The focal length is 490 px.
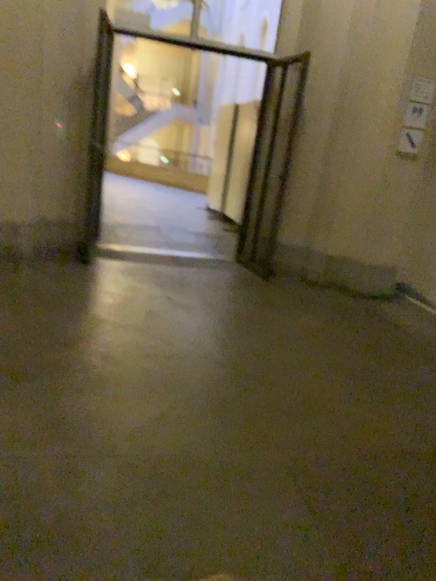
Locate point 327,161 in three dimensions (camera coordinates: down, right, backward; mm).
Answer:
(-1210, 1080, -4797)

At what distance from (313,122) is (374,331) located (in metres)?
2.22

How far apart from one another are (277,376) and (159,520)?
132cm

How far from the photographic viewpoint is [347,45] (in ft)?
15.0

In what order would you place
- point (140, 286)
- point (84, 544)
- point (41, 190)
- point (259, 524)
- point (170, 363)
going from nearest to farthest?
point (84, 544) → point (259, 524) → point (170, 363) → point (140, 286) → point (41, 190)

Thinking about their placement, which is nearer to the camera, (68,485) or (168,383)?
(68,485)

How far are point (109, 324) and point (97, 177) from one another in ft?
6.09

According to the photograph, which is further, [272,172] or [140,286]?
[272,172]

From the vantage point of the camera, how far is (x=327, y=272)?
4906mm

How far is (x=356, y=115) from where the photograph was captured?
15.1ft

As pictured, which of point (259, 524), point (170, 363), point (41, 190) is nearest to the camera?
point (259, 524)

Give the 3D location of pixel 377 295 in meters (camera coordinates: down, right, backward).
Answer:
(0.11, 1.54, -4.69)

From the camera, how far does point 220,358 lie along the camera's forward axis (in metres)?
2.93

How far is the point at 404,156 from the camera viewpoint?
4.46 m

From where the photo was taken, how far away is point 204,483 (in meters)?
1.82

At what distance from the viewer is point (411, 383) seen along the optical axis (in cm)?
301

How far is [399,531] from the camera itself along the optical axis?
1.73m

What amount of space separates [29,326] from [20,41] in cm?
239

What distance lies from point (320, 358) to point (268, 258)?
1.99m

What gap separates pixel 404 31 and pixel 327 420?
3.55m

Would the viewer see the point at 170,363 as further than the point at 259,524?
Yes

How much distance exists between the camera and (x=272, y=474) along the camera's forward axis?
1.93 meters

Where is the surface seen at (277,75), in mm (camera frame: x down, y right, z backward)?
(-2031, 581, -4734)
